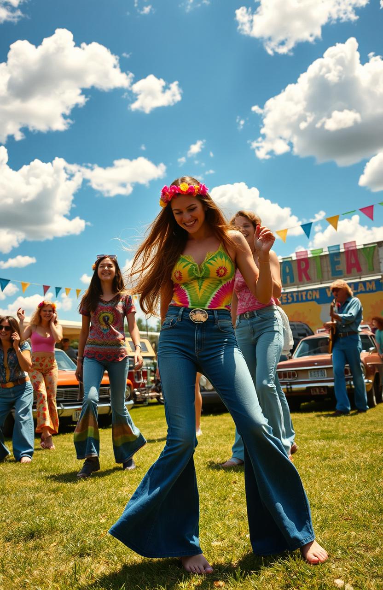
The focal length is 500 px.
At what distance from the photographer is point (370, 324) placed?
16875mm

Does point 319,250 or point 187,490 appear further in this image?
point 319,250

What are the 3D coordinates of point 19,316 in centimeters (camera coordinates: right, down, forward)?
(-228, 28, 659)

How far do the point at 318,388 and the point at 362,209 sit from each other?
7.91 meters

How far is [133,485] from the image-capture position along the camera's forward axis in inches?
169

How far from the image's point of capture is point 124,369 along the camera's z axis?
4996 millimetres

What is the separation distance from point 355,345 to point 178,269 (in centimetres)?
646

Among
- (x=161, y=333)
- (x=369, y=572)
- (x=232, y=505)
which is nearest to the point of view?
(x=369, y=572)

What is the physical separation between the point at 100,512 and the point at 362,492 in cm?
183

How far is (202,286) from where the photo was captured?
268 cm

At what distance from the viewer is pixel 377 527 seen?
2.72 meters

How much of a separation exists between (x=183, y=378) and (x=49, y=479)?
9.81 feet

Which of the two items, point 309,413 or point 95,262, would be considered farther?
point 309,413

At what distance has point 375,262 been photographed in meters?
30.5

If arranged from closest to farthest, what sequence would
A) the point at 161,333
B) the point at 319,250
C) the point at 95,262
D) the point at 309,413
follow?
1. the point at 161,333
2. the point at 95,262
3. the point at 309,413
4. the point at 319,250

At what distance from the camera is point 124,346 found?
5051 mm

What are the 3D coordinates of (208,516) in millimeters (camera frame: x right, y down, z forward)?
(109, 1426, 3215)

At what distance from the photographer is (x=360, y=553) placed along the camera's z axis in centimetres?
238

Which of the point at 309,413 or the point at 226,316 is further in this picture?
the point at 309,413

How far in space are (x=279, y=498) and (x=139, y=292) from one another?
4.46 ft

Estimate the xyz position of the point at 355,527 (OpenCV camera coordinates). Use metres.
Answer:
(0.91, 1.28, 2.76)

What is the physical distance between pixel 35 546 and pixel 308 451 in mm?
3085

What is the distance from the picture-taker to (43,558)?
2725mm
